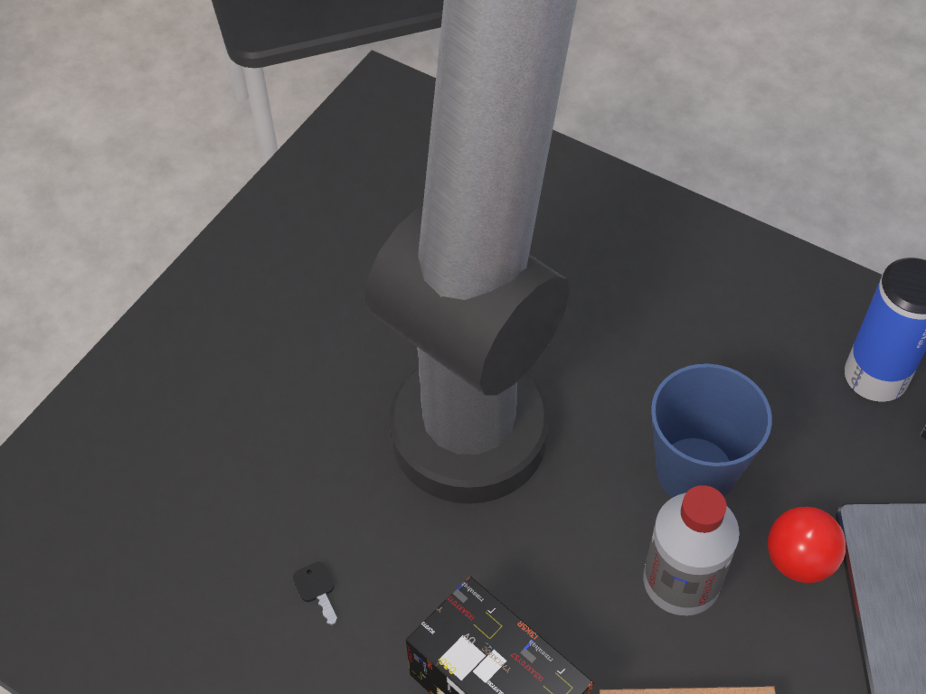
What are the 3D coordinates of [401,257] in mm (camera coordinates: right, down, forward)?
(-42, -61, 896)

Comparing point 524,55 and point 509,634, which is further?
point 509,634

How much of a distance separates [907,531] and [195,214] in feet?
5.086

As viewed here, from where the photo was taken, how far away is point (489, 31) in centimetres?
72.0

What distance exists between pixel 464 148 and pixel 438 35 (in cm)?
173.9

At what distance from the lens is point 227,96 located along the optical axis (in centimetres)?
245.2

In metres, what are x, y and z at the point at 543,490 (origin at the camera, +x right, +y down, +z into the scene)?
(0.064, 0.114, 1.058)

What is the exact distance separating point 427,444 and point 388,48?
5.297 feet

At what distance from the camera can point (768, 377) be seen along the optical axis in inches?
43.91

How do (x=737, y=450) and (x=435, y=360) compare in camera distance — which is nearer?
(x=435, y=360)

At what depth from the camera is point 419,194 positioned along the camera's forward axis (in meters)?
1.232

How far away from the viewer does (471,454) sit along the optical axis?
1.036m

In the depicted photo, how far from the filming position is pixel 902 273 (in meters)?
1.007

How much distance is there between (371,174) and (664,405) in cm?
38.8

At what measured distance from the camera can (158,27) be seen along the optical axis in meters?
2.557

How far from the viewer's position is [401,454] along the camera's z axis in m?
1.041
